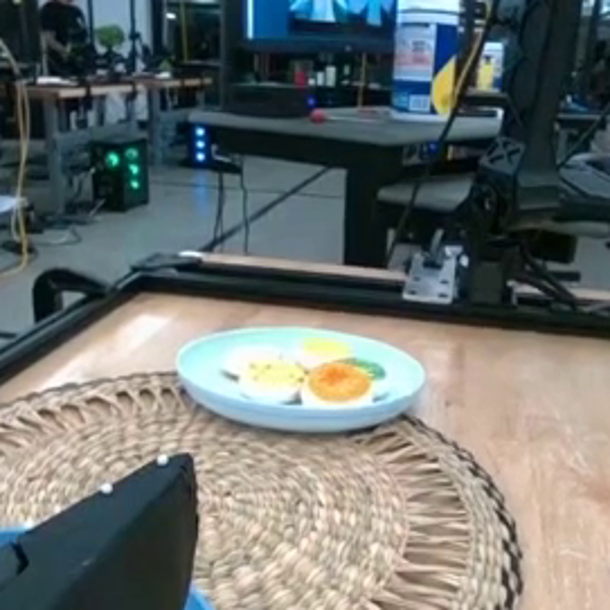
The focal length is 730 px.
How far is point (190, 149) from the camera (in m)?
5.714
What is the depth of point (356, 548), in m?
0.377
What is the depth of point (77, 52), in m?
4.310
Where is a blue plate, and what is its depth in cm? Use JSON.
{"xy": [212, 388], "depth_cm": 51.0}
